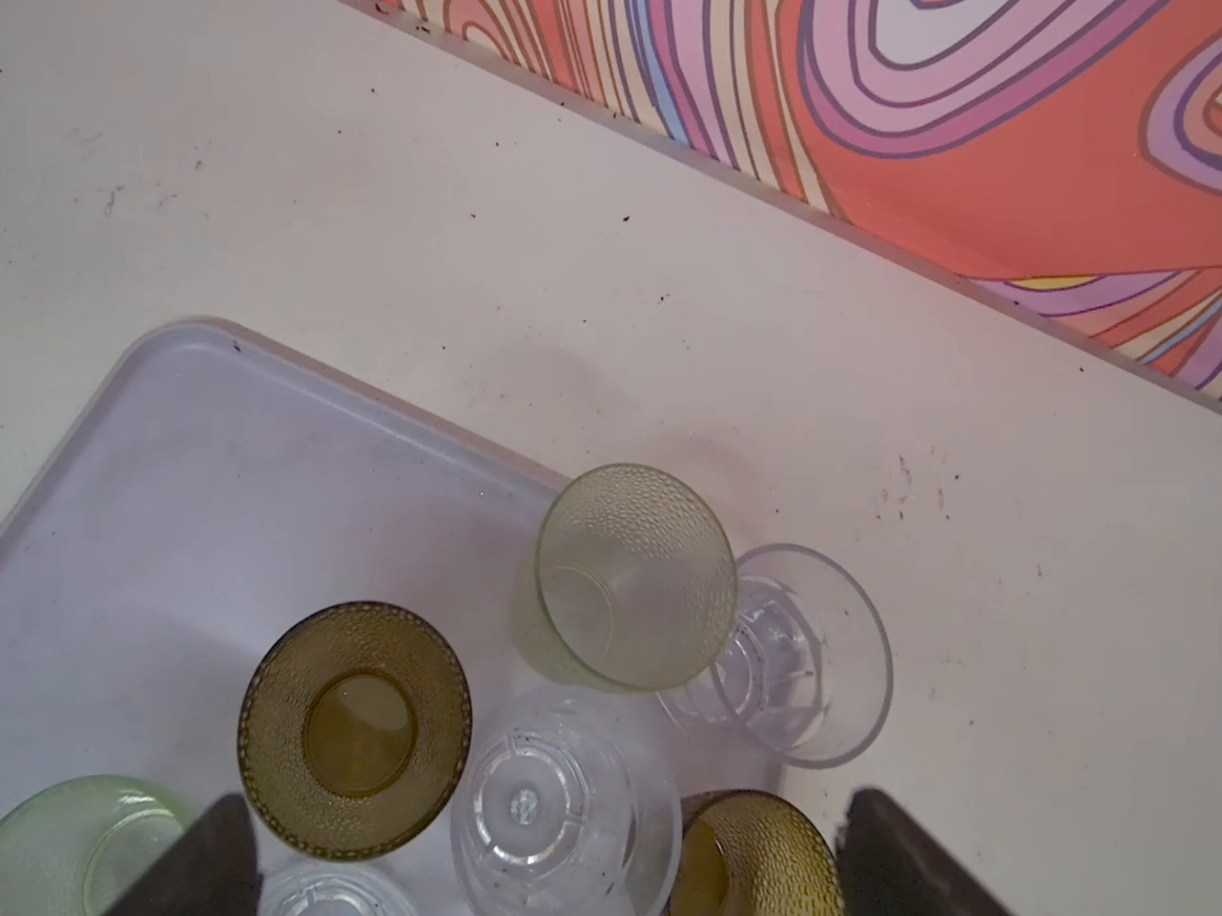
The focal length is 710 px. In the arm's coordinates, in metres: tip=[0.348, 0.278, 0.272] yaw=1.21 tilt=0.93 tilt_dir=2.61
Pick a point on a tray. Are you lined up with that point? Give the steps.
Tray: at (240, 494)
Going straight down, the gripper lands at: (440, 809)
Offset right in the image ≈ -0.100 m
Offset up in the image ≈ 0.129 m
Image right, in the arm's axes = (cos(yaw), sin(yaw)) = (cos(1.21), sin(1.21)) = (0.353, 0.936)
Image up, in the arm's axes = (-sin(yaw), cos(yaw)) = (-0.936, 0.353)
Move = offset right * image right + offset up * image up = -0.100 * (0.353, 0.936) + 0.129 * (-0.936, 0.353) = (-0.156, -0.048) m
Goal = tip + move = (0.348, 0.278) + (-0.156, -0.048) = (0.192, 0.230) m
Distance to move = sqrt((-0.156)^2 + (-0.048)^2) = 0.163 m
Lined up (within 0.02 m)? 0.163 >= 0.02, so no
